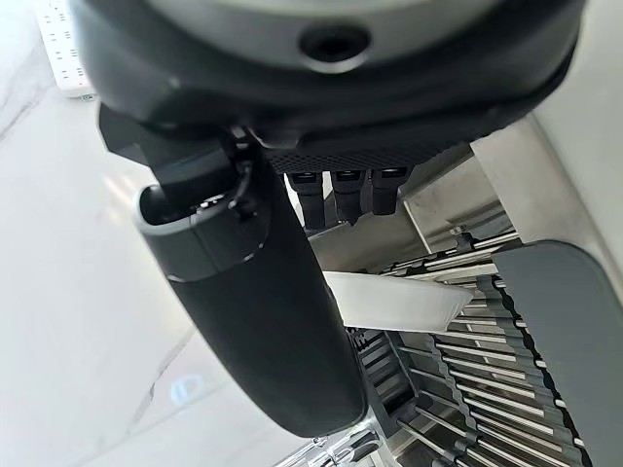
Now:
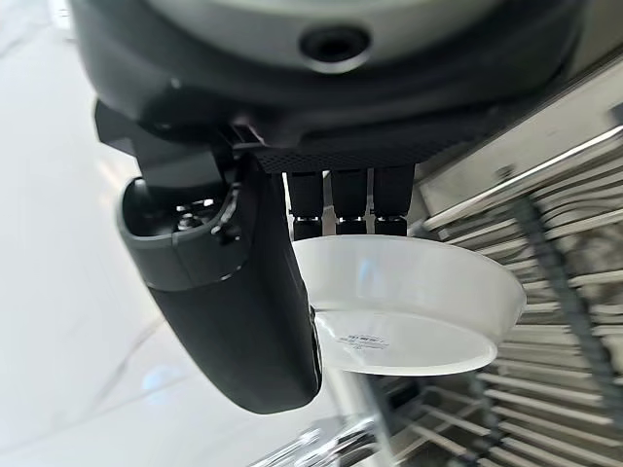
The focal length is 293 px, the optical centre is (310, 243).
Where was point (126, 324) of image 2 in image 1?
[152, 353]
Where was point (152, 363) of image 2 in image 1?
[177, 384]
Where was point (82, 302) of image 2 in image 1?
[113, 337]
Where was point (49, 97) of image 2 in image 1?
[62, 156]
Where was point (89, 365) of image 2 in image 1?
[124, 391]
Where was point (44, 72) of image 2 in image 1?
[54, 132]
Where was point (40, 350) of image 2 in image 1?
[82, 382]
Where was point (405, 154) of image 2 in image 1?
on the gripper
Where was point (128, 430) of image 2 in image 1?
[163, 443]
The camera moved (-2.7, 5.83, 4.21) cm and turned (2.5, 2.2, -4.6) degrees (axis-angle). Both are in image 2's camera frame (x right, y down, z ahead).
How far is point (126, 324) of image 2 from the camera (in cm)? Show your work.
Match in image 1: (152, 353)
Lens distortion: small
Corrected for the turn = (152, 353) rotated by (-2.5, -2.2, 4.6) degrees = (125, 356)
Shift in y = 356 - 324 = 32 px
Pixels from centre = 356 - 243 = 113 px
Depth = (focal length * move down - pixels from centre * move ahead) / shift = (293 * 5.83 - 113 * 4.21) / 32 = (1708.19 - 475.73) / 32 = 1232.46 / 32 = 38.5 cm
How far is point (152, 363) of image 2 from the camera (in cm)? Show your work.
Match in image 1: (177, 384)
Lens distortion: small
Corrected for the turn = (177, 384) rotated by (-2.5, -2.2, 4.6) degrees = (148, 391)
Shift in y = 391 - 363 = 28 px
Pixels from centre = 391 - 243 = 148 px
Depth = (focal length * move down - pixels from centre * move ahead) / shift = (293 * 5.83 - 148 * 4.21) / 28 = (1708.19 - 623.08) / 28 = 1085.11 / 28 = 38.8 cm
